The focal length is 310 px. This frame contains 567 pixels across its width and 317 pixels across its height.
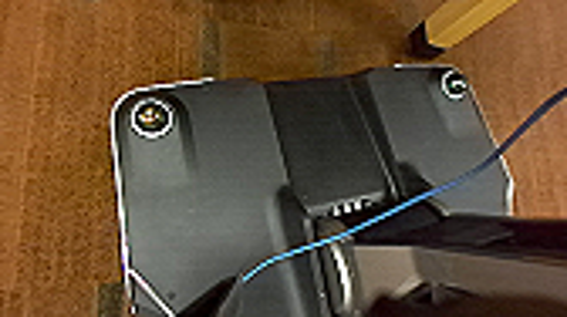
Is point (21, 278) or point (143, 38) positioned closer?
point (21, 278)

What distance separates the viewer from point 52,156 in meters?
0.637

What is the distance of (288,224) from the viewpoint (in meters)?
0.431

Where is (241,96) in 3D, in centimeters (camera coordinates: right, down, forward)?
(-6.5, -9.7, 47.6)

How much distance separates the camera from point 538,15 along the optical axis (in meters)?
1.152

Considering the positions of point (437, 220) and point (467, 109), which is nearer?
point (437, 220)

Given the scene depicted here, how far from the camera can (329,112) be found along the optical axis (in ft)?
1.772

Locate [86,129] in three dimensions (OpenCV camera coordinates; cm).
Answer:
(-42.6, -6.2, 66.1)

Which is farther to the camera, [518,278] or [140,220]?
[140,220]

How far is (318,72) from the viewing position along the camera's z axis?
0.850 m

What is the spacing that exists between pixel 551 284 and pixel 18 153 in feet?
2.731

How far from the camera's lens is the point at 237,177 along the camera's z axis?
44.2cm

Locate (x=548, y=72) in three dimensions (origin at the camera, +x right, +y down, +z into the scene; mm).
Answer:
(964, -314, 1111)

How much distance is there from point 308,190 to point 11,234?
1.944 ft

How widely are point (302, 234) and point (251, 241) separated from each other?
2.76 inches

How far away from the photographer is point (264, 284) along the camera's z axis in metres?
0.403

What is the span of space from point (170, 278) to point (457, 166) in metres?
0.496

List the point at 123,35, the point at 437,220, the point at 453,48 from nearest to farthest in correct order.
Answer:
1. the point at 437,220
2. the point at 123,35
3. the point at 453,48

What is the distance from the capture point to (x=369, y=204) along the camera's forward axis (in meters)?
0.498

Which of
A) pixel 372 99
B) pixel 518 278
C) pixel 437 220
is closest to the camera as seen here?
pixel 518 278

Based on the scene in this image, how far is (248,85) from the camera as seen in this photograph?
483 mm

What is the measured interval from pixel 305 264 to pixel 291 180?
0.413 ft

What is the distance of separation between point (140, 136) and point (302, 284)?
0.974 ft
